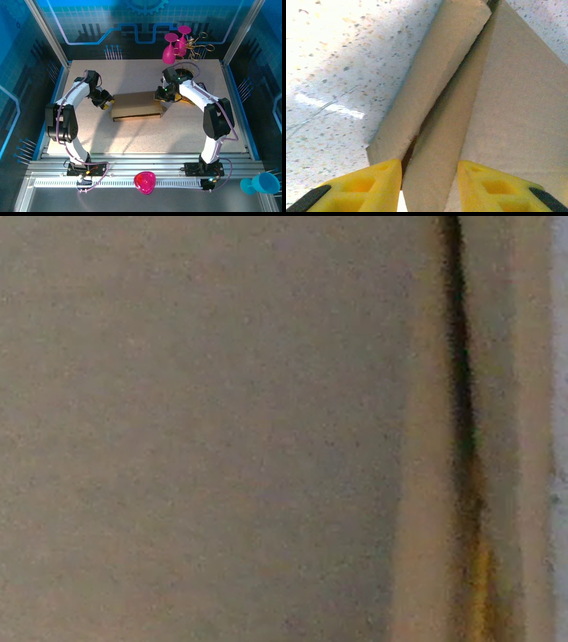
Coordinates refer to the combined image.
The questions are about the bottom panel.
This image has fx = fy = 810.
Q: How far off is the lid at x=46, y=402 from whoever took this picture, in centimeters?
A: 16.0 cm
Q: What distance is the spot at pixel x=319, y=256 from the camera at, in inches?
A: 5.2 in
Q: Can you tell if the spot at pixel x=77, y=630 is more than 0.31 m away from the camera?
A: no
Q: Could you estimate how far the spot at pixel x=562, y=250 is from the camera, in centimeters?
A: 16.3 cm
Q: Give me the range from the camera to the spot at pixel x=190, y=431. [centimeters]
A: 14.4 cm
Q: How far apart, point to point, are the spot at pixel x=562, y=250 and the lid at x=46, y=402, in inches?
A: 4.2 in
